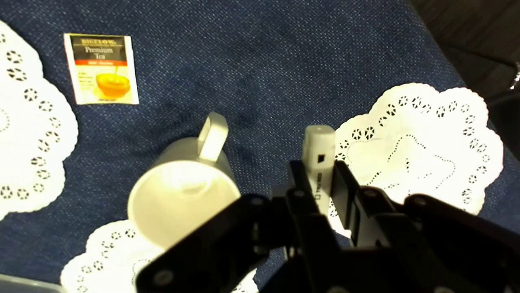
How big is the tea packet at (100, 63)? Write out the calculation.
Real size ≈ 6.3 cm
Endpoints: (97, 34), (105, 103)
Size in the image = √((105 - 97)² + (103 - 34)²) = 69 px
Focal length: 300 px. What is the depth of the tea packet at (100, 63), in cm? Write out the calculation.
Depth = focal length × real size / size in the image = 300 × 6.3 / 69 = 27.4 cm
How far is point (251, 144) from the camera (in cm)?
34.2
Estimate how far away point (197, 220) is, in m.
0.306
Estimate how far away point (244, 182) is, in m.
0.360
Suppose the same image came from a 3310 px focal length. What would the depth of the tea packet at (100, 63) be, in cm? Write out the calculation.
Depth = focal length × real size / size in the image = 3310 × 6.3 / 69 = 302.2 cm
